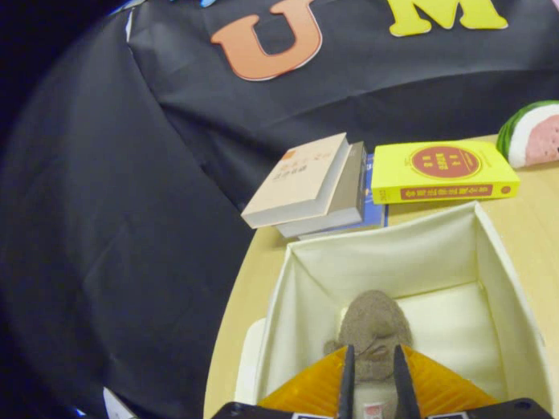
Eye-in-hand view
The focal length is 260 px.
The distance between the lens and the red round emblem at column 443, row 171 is 0.38 metres.
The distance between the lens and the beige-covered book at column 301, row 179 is 0.48 metres.
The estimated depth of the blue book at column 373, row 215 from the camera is 0.43 metres.
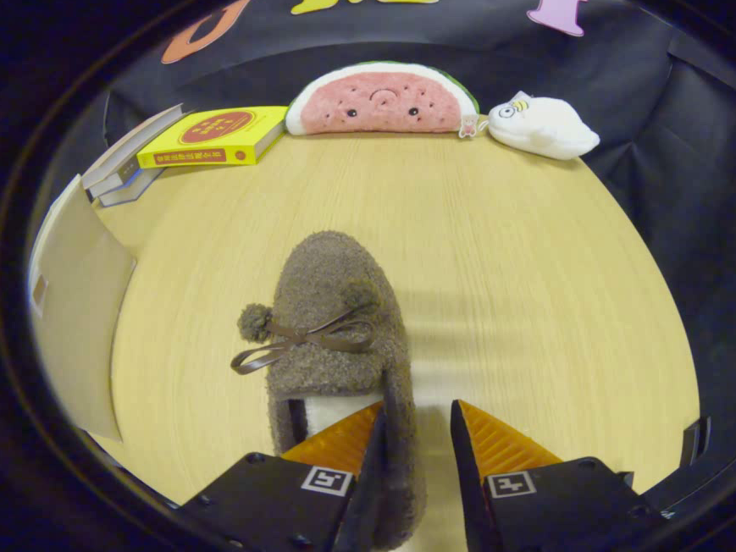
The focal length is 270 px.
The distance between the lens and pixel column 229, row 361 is 0.19 metres.
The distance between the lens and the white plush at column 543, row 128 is 0.31 metres.
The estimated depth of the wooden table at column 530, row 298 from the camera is 0.21 metres.
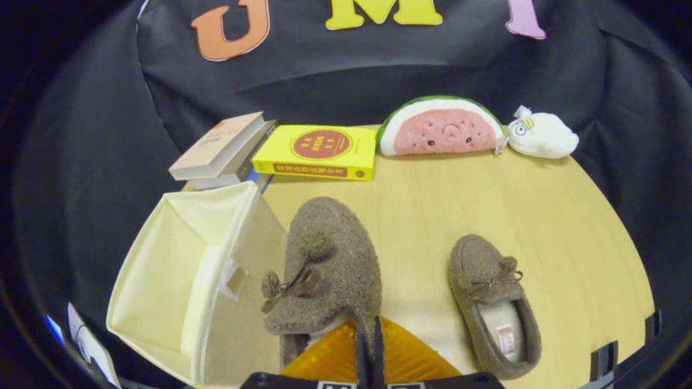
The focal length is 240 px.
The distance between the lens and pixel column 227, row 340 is 0.17 metres.
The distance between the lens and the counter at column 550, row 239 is 0.31 metres.
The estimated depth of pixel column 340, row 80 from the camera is 0.72 metres.
